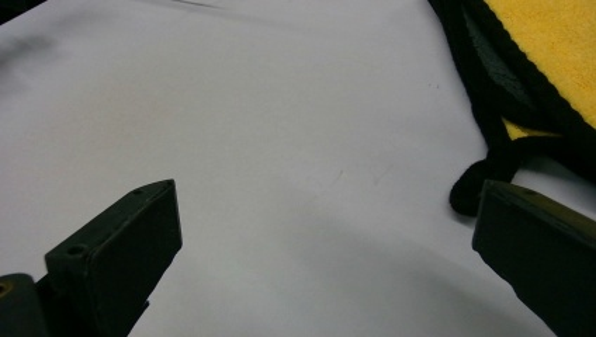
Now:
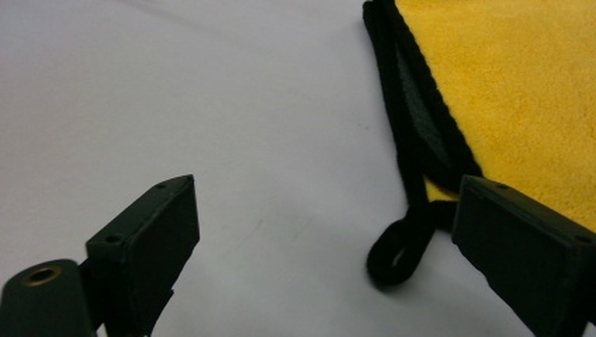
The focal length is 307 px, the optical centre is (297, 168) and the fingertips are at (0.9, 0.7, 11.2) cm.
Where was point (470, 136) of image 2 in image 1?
[553, 76]
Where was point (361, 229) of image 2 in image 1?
[441, 173]
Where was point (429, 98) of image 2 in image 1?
[503, 49]
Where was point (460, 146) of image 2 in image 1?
[542, 85]
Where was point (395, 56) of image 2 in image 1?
[463, 18]
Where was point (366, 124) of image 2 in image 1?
[436, 83]
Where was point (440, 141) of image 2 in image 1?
[519, 84]
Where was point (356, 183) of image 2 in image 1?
[431, 133]
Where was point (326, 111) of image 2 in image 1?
[395, 77]
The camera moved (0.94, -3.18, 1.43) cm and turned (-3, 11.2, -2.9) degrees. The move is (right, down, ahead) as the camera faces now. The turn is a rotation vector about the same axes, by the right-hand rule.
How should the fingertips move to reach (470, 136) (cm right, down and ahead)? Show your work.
Match in image 1: (553, 76)
Lens distortion: small
Without the rotation = (553, 76) rotated by (3, -11.2, 2.9) degrees = (471, 81)
Shift in y = 81 - 136 = -55 px
Pixels from centre = 81 - 168 = -87 px
Depth = (focal length * move down - pixels from centre * move ahead) / shift = (307 * (-3.18) - (-87) * 1.43) / (-55) = (-976.26 - (-124.41)) / (-55) = -851.85 / (-55) = 15.5 cm
Right of the camera = (x - centre x) * depth / focal length = (470 - 297) * 15.5 / 307 = 8.7 cm
Down from the camera = (y - centre y) * depth / focal length = (136 - 168) * 15.5 / 307 = -1.6 cm
From the fingertips = (right, down, depth) - fingertips = (8.7, -1.6, 15.5) - (0.9, 0.7, 11.2) = (7.8, -2.3, 4.3) cm
Between the fingers? no
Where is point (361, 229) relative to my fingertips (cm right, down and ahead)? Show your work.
Match in image 1: (441, 173)
Lens distortion: small
Without the rotation = (441, 173) rotated by (3, -11.2, 2.9) degrees = (373, 162)
Shift in y = 162 - 229 = -67 px
Pixels from centre = 162 - 168 = -6 px
Depth = (focal length * move down - pixels from centre * move ahead) / shift = (307 * (-3.18) - (-6) * 1.43) / (-67) = (-976.26 - (-8.58)) / (-67) = -967.68 / (-67) = 14.4 cm
Right of the camera = (x - centre x) * depth / focal length = (361 - 297) * 14.4 / 307 = 3.0 cm
Down from the camera = (y - centre y) * depth / focal length = (229 - 168) * 14.4 / 307 = 2.9 cm
From the fingertips = (right, down, depth) - fingertips = (3.0, 2.9, 14.4) - (0.9, 0.7, 11.2) = (2.1, 2.2, 3.2) cm
Between the fingers? no
